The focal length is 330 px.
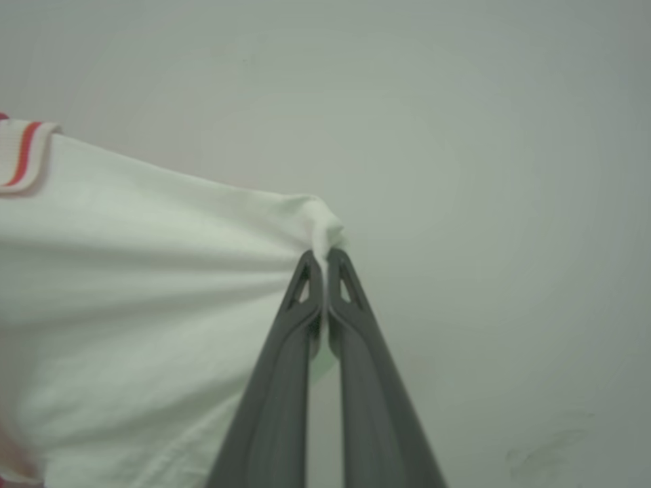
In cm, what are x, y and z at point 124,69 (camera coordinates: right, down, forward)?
(-12.4, -10.8, 19.7)

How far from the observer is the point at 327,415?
0.287 metres

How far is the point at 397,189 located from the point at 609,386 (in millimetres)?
301

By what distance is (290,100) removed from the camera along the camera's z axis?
8.38 inches

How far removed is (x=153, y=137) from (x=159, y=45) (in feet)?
0.183

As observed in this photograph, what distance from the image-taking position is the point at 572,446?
33.2 cm

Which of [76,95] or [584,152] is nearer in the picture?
[76,95]

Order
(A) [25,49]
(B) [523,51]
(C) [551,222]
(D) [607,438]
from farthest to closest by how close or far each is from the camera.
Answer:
(D) [607,438], (C) [551,222], (B) [523,51], (A) [25,49]

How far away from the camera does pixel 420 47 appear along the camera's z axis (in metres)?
0.213

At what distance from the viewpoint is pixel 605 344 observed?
0.987ft

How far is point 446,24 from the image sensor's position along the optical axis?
210mm

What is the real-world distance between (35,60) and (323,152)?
0.186m

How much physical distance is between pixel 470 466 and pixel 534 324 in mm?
159

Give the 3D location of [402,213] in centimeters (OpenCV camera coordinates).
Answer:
(5.6, -2.3, 24.2)

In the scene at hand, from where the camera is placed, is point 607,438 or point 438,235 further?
point 607,438

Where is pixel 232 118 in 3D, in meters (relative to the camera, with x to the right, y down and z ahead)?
(-0.060, -0.082, 0.212)

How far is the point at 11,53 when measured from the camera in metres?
0.187

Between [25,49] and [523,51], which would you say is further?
[523,51]

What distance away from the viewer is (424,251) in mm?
252

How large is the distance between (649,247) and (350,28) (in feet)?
1.010

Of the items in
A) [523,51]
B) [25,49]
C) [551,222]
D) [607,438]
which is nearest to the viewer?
[25,49]

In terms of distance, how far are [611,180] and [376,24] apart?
220 millimetres

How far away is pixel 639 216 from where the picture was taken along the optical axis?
268 millimetres
